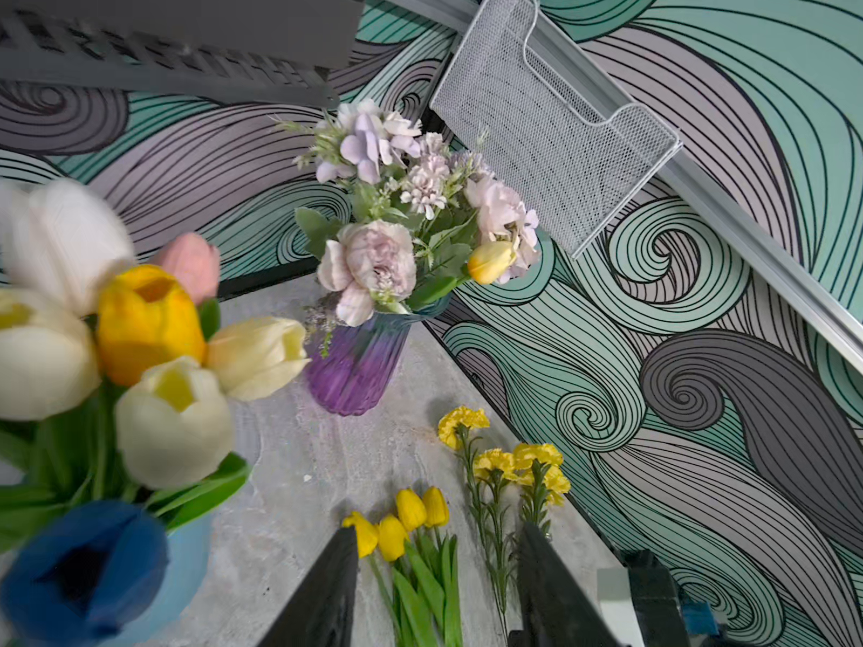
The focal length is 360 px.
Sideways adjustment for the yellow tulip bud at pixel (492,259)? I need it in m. right by 0.050
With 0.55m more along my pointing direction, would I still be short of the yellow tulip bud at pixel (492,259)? no
